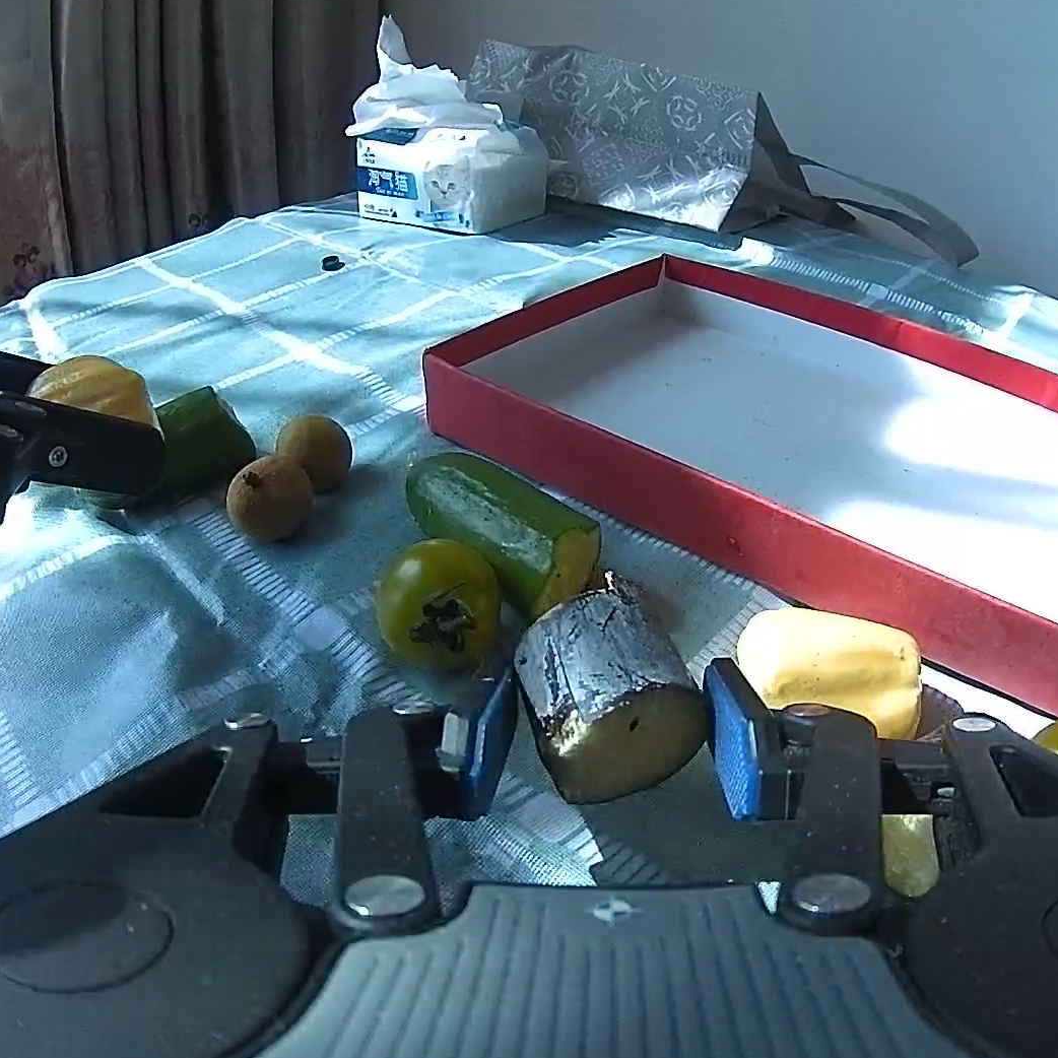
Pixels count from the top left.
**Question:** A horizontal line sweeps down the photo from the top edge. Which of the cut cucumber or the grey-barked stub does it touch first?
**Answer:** the cut cucumber

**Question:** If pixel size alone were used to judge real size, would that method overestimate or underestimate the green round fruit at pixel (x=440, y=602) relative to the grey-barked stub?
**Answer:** underestimate

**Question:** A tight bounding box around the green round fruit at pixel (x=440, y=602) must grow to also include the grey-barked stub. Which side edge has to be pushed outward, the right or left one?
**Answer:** right

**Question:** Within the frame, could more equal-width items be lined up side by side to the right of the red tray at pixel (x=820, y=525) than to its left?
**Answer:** no

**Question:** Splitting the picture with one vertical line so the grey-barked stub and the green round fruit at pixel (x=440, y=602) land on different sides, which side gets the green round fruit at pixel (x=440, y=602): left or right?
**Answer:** left

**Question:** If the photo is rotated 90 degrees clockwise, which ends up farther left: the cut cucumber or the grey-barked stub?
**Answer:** the grey-barked stub

